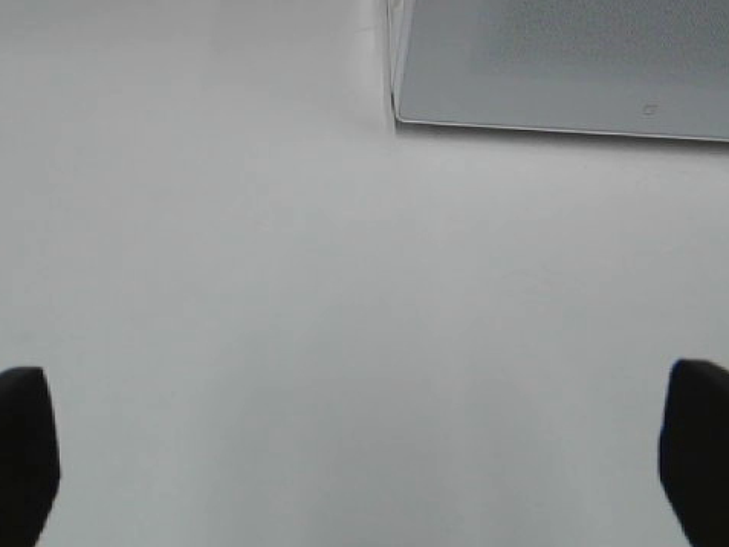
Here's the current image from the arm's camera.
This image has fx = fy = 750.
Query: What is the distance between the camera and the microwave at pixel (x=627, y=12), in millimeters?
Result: 435 millimeters
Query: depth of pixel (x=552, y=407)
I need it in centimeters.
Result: 39.3 centimeters
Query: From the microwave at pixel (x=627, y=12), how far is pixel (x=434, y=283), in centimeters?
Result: 19.4 centimeters
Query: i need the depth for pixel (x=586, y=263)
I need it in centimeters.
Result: 45.1 centimeters
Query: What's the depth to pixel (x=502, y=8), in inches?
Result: 17.1 inches
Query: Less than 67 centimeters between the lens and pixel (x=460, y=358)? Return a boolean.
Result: true
